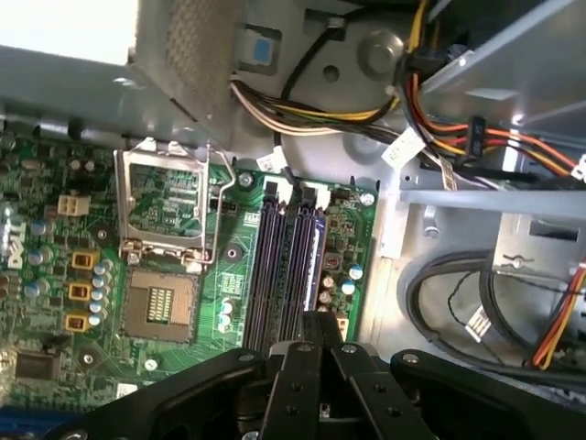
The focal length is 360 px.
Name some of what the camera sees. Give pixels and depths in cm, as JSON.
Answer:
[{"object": "ram", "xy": [318, 258], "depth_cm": 20.6}, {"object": "processor socket", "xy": [166, 303], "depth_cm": 21.3}]

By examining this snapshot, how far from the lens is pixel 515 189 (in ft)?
0.703

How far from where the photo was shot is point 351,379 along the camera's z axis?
0.309 feet

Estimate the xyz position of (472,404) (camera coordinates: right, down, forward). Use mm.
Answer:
(45, 45, 90)

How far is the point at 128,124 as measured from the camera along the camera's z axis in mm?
153

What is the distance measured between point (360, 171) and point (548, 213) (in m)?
0.131

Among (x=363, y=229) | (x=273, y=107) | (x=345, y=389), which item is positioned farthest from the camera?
(x=363, y=229)

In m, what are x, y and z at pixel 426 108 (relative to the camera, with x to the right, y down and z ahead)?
(0.070, -0.061, 0.191)

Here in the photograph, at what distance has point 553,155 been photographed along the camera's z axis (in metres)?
0.200

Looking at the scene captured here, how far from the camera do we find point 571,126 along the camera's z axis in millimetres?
187

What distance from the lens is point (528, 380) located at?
0.210 meters

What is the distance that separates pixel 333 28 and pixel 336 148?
0.070 meters

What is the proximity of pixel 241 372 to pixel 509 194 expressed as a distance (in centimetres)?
9.9

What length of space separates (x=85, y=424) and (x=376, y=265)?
7.18 inches

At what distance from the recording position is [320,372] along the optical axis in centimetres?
10.2

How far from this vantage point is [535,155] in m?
0.201

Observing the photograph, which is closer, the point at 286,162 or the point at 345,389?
the point at 345,389

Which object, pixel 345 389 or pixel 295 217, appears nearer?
pixel 345 389
